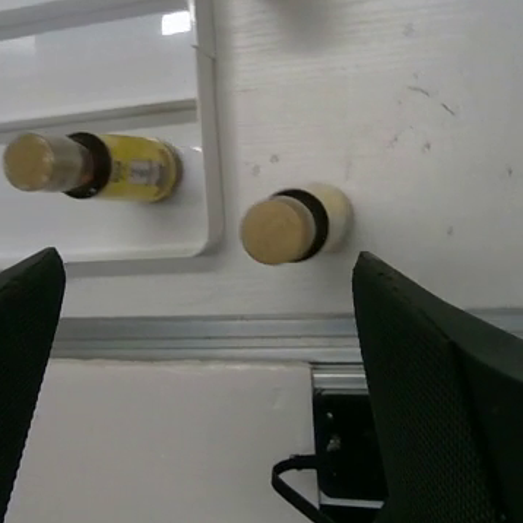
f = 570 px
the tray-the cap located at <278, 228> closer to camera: The cap.
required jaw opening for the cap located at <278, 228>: 1.2 in.
